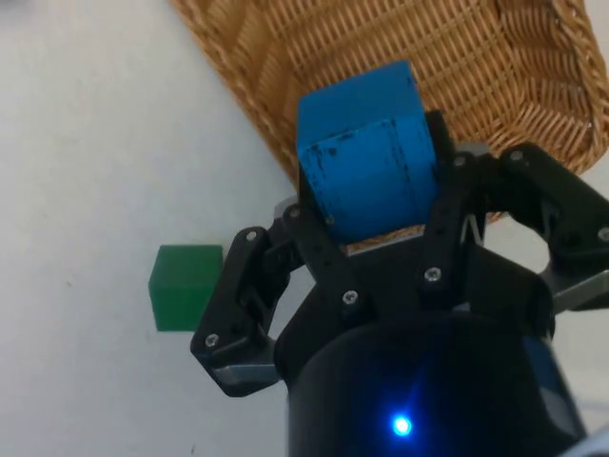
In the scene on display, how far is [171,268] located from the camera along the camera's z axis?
44.5 cm

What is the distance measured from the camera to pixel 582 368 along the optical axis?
1.861 feet

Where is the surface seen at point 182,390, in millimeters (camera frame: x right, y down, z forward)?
(-122, 149, 571)

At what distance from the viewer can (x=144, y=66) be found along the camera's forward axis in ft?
1.26

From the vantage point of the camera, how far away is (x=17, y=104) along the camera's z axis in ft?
1.30

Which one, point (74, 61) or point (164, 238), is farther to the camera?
point (164, 238)

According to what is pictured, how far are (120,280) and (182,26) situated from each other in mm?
221

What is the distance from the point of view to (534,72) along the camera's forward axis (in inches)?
14.69

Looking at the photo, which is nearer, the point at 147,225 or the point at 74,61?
the point at 74,61

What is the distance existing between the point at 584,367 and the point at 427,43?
374mm

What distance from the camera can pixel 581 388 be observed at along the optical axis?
584mm

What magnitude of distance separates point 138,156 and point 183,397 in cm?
26.8

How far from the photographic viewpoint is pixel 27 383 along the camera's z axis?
559 mm

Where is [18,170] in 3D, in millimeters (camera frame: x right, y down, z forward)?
(-209, -49, 425)

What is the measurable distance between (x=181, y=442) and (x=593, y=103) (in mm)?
504

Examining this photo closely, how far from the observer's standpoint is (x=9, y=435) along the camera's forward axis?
60.5cm

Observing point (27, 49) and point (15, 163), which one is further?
point (15, 163)
